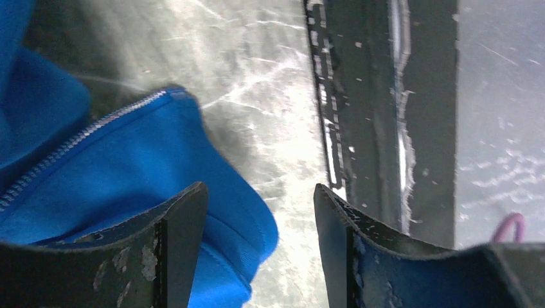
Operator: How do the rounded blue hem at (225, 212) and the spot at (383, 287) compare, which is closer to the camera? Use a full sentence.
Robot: In the comparison between the rounded blue hem at (225, 212) and the spot at (383, 287), the closer to the camera is the spot at (383, 287).
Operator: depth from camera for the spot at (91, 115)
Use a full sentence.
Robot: The spot at (91, 115) has a depth from the camera of 17.2 centimeters.
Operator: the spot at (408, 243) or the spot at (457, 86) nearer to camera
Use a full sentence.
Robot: In the depth comparison of the spot at (408, 243) and the spot at (457, 86), the closer one is the spot at (408, 243).
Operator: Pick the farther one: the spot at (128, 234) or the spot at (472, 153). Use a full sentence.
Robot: Of the spot at (128, 234) and the spot at (472, 153), the more distant from the viewpoint is the spot at (472, 153).
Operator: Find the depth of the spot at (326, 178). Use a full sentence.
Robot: Relative to the camera, the spot at (326, 178) sits at a depth of 22.4 centimeters.
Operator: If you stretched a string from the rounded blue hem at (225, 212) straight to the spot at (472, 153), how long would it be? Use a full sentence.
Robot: The rounded blue hem at (225, 212) and the spot at (472, 153) are 22.4 centimeters apart.
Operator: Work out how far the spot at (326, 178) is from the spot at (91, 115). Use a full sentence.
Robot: The segment joining the spot at (326, 178) and the spot at (91, 115) has a length of 17.1 centimeters.
